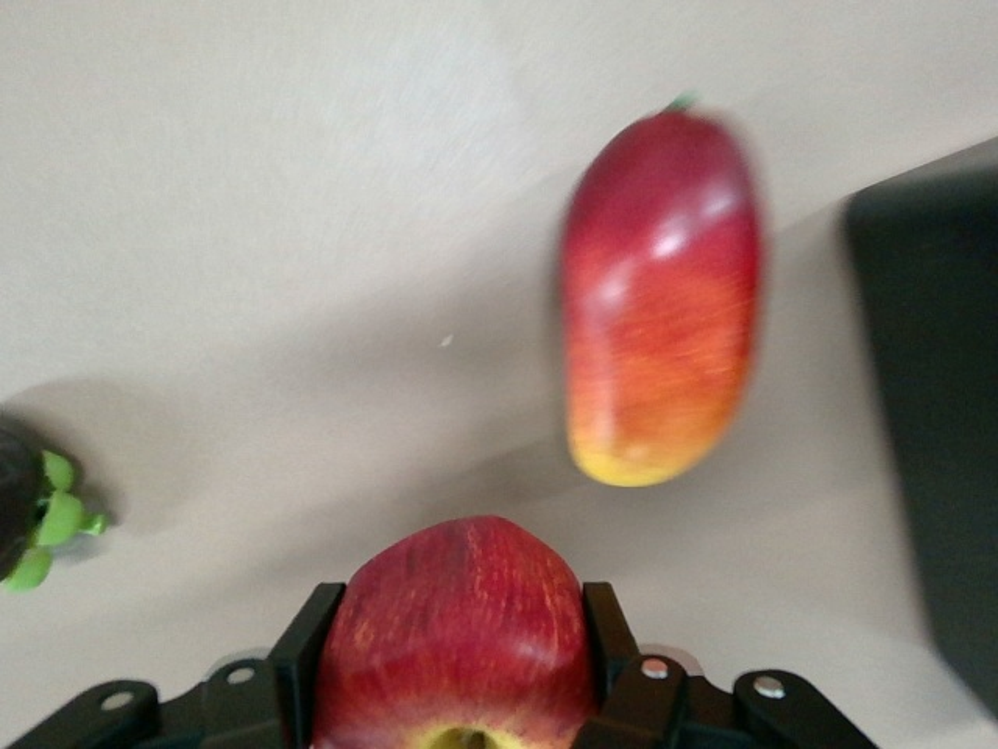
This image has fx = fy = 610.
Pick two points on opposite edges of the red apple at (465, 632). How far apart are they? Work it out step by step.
Actual span ≈ 5.7 cm
Edge pixels: (329, 632), (585, 632)
Span in the image = 585 - 329 = 256 px
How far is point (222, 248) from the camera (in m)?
0.214
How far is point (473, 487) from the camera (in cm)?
24.4
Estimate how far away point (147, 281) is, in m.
0.216
